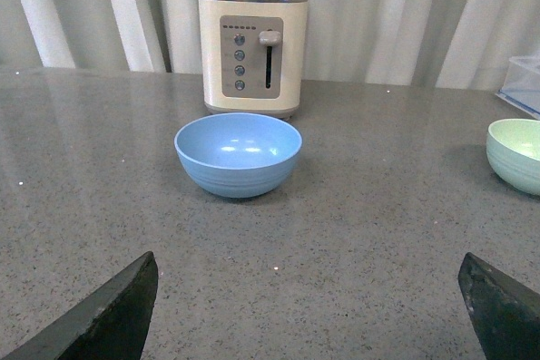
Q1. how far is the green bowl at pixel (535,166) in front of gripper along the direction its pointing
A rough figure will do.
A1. Around 262mm.

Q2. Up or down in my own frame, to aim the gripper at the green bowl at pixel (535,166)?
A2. Down.

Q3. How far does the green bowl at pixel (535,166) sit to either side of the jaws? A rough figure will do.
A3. Right: 270mm.

